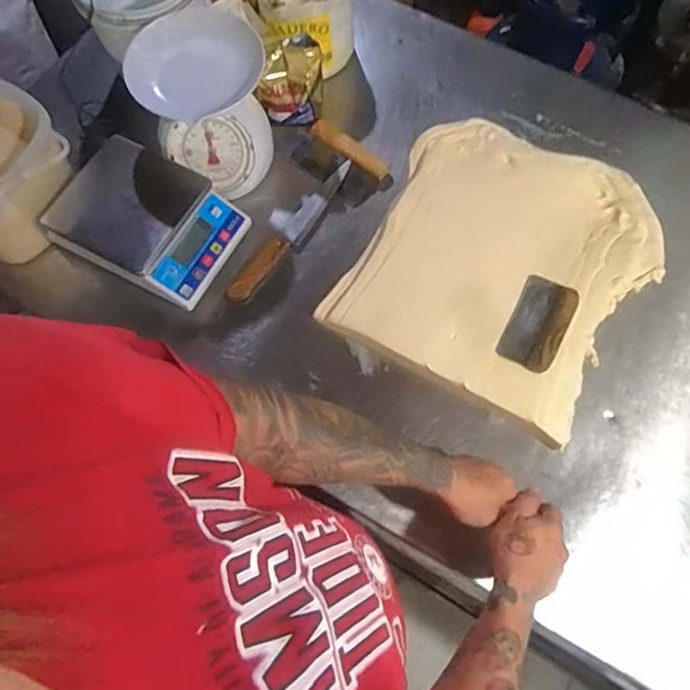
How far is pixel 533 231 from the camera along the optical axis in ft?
2.707

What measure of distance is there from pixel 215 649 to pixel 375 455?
28.0cm

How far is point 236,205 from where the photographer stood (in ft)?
2.878

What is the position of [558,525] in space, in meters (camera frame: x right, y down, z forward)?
(0.234, 0.197, 0.585)

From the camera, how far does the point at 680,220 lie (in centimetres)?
87.1

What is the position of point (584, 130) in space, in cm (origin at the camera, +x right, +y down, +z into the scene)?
(41.7, -37.3, 92.8)

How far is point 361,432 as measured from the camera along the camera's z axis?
1.783 feet

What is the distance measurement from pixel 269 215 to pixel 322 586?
2.018 feet

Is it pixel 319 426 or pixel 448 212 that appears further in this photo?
pixel 448 212

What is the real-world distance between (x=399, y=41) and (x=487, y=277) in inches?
20.79

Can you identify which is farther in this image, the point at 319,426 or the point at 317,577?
the point at 319,426

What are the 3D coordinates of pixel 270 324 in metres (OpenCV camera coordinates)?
(-0.112, -0.031, 0.796)

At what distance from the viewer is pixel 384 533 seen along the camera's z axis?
711 mm

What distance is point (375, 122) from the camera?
921mm

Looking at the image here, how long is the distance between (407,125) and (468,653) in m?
0.791

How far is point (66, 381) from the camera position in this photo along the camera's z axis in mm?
292

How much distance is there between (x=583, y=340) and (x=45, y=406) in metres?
0.696

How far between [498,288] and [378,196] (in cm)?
24.9

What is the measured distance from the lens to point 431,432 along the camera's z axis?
75.6 cm

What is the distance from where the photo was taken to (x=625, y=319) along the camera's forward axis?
2.677 ft

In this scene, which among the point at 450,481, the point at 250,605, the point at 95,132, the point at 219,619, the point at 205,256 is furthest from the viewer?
the point at 95,132

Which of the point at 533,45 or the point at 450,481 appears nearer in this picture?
the point at 450,481

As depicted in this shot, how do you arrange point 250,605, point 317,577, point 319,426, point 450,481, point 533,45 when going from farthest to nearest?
1. point 533,45
2. point 450,481
3. point 319,426
4. point 317,577
5. point 250,605
